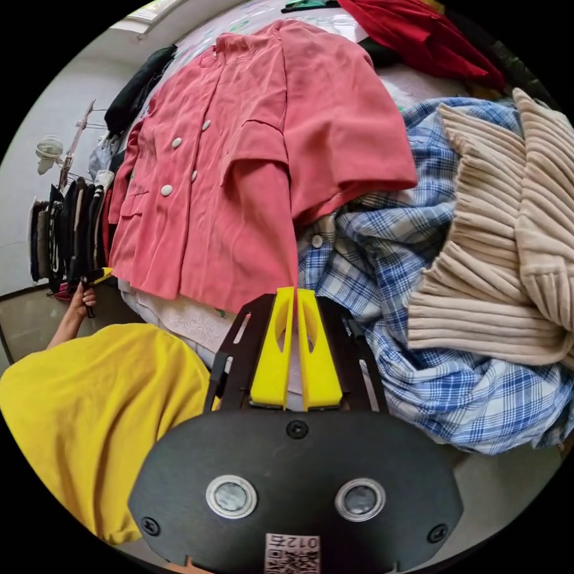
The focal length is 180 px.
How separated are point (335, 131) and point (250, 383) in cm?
17.7

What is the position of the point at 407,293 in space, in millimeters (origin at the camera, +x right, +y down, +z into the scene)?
(92, 4, 119)

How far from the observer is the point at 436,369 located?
0.09 m

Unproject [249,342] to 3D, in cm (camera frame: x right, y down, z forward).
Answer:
(-1.7, 2.5, 7.9)

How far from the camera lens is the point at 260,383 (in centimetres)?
6.3

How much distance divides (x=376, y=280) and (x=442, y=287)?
0.06 m

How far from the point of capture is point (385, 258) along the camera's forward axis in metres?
0.13

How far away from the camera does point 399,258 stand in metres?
0.12

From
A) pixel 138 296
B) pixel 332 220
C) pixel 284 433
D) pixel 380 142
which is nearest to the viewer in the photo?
pixel 284 433

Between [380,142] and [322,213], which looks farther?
[322,213]

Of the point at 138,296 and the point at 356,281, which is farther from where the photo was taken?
the point at 138,296

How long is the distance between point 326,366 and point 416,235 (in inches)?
4.51

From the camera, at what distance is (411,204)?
0.10m

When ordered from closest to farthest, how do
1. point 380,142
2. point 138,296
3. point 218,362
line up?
point 218,362
point 380,142
point 138,296

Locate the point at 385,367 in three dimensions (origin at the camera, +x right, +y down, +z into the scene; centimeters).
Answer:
(7.7, 6.3, 12.1)

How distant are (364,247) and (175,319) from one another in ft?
1.07

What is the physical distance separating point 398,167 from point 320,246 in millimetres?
99

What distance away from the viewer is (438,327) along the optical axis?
97 millimetres

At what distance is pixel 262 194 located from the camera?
0.14 m

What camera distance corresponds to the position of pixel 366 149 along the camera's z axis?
0.343 feet

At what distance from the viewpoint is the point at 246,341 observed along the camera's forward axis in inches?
3.12

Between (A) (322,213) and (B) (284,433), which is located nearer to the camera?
(B) (284,433)

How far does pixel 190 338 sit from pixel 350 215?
0.31 meters
